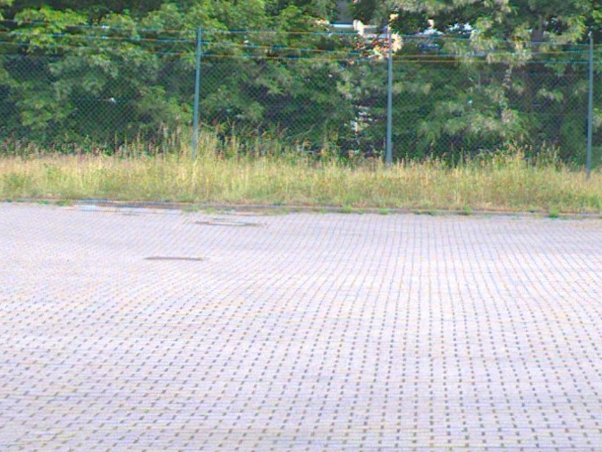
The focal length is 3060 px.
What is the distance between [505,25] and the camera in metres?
56.6

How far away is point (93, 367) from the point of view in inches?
711

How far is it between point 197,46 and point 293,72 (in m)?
2.26

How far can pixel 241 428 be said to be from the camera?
15.1m

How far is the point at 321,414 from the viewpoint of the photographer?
51.7 ft

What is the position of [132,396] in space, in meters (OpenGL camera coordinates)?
(-0.91, -0.91, -16.59)

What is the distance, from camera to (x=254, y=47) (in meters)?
57.7

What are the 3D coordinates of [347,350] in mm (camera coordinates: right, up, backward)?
(295, -775, -19320)

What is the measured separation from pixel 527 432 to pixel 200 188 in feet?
88.3

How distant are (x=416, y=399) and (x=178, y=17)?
136ft

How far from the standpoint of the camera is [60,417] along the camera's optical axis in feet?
51.6

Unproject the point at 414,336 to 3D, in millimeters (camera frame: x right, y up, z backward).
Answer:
(747, -721, -20180)

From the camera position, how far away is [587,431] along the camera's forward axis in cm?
1473

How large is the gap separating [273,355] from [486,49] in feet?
128

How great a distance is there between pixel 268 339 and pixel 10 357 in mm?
2075

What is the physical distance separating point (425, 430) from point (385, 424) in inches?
11.8

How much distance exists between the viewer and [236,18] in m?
57.5

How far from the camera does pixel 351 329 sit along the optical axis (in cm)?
2059
